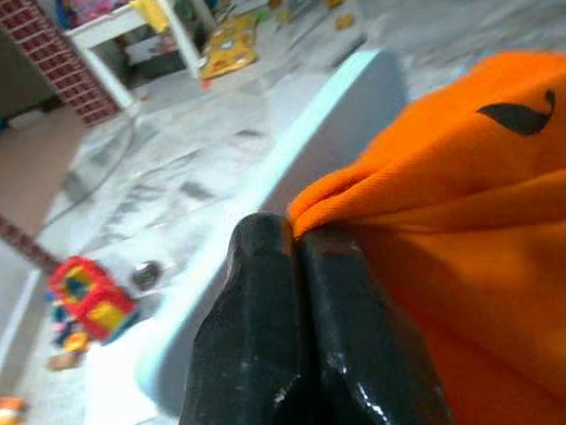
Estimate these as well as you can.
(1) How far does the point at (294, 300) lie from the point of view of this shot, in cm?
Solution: roughly 6.6 cm
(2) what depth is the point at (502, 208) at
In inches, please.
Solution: roughly 3.7 in
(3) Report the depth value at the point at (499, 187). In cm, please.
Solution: roughly 9.4 cm
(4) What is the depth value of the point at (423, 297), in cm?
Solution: roughly 9.4 cm
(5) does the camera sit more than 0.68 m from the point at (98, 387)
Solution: yep
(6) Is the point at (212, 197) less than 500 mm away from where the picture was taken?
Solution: nope
